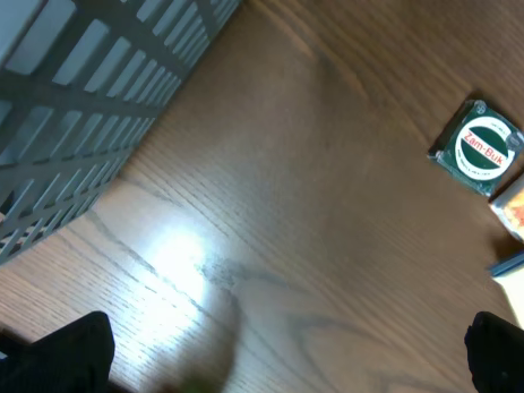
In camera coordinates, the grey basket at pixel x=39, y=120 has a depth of 141 mm.
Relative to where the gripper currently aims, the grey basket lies 95 mm to the left and 40 mm up.
